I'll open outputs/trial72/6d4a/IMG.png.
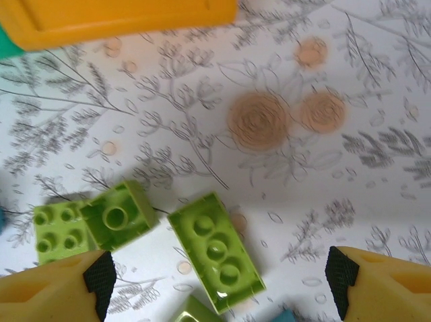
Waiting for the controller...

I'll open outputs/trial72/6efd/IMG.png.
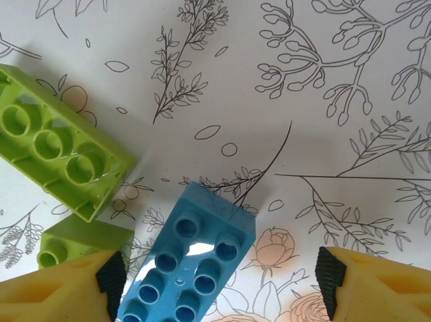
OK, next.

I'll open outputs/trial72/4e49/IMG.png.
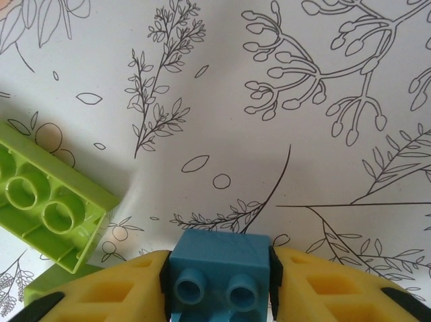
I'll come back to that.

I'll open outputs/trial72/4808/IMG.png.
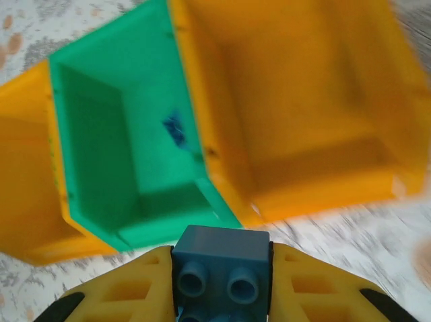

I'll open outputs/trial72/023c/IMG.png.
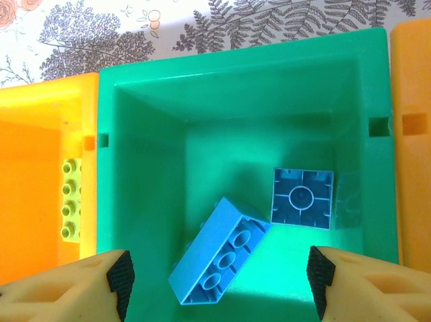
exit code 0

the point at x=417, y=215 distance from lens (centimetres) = 8.2
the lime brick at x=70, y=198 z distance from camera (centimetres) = 19.7
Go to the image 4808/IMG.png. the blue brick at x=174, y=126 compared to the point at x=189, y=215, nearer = point at x=189, y=215
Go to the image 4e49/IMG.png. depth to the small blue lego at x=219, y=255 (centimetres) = 8.4
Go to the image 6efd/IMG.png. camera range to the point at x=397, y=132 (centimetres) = 9.7
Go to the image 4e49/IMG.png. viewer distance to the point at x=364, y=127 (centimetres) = 8.1
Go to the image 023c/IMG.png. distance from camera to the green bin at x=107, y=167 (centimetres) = 11.9
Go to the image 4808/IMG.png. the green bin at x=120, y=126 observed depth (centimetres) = 27.1
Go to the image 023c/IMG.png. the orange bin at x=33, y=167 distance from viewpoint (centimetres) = 20.5
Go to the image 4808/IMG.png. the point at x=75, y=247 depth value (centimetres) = 25.1
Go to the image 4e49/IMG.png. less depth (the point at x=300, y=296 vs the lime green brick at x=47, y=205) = point at x=300, y=296
